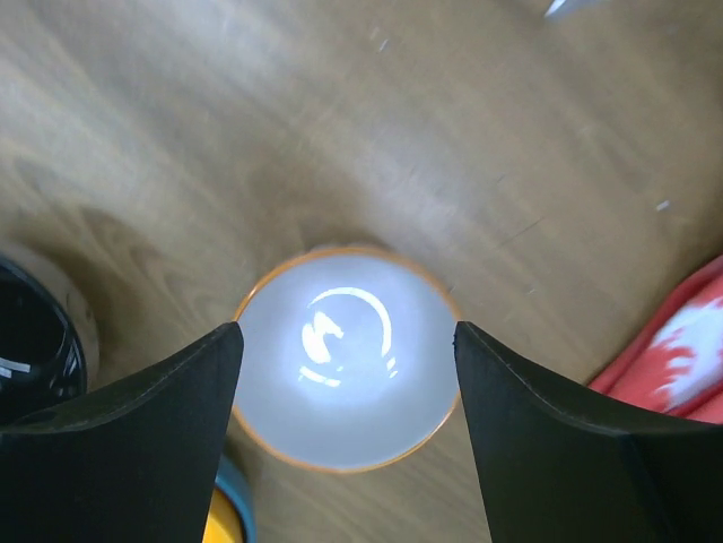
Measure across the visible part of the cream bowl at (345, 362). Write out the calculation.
True size ≈ 11.0 cm
Opposite edges: (346, 247), (346, 472)
Apparent size = 472 − 247 = 225 px
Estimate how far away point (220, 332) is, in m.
0.135
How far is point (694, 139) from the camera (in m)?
0.247
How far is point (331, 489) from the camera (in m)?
0.282
